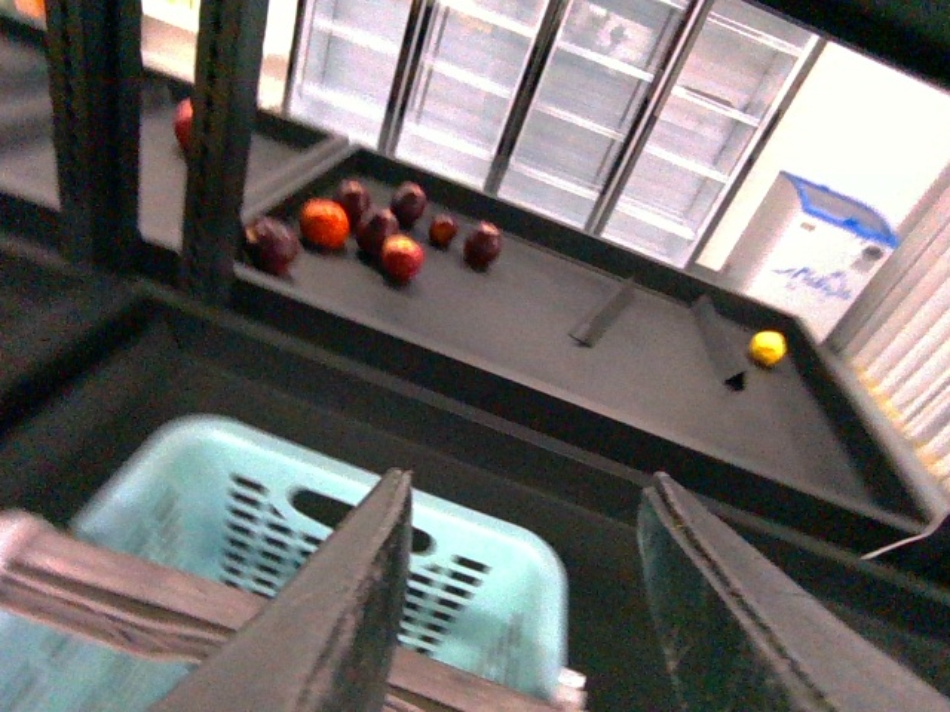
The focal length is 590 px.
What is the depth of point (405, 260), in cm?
106.7
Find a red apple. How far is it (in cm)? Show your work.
Pixel: (404, 255)
Opposite edges: (384, 241), (416, 272)
Size in pixels = sqrt((416 - 384)**2 + (272 - 241)**2) = 45 px
Actual size ~ 8.1 cm
Depth = focal length * actual size / size in pixels = 590 * 8.1 / 45 = 106.2 cm
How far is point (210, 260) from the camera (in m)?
0.707
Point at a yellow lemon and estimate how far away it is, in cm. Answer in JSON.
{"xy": [766, 347], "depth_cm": 129.4}
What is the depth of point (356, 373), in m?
0.715
